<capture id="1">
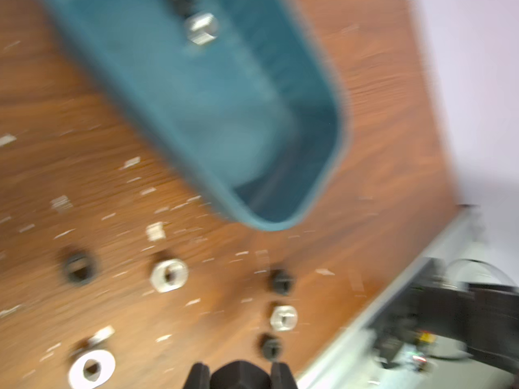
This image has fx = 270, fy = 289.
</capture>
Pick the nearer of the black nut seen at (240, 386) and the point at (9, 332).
the black nut seen at (240, 386)
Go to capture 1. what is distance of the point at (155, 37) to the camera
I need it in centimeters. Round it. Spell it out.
twenty-five centimetres
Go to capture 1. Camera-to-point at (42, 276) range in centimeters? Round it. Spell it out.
eighteen centimetres
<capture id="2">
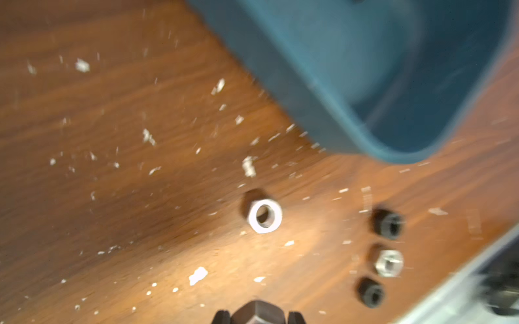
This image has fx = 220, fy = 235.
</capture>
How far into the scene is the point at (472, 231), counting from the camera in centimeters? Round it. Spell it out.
twenty-six centimetres
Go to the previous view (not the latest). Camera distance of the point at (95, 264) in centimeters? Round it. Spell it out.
twenty centimetres
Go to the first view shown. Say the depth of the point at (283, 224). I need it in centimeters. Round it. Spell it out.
twenty-two centimetres
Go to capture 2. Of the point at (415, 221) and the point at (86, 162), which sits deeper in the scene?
the point at (415, 221)
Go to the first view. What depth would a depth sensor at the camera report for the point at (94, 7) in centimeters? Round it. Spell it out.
twenty-two centimetres
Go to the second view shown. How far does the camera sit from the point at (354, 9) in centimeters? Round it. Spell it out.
twenty centimetres
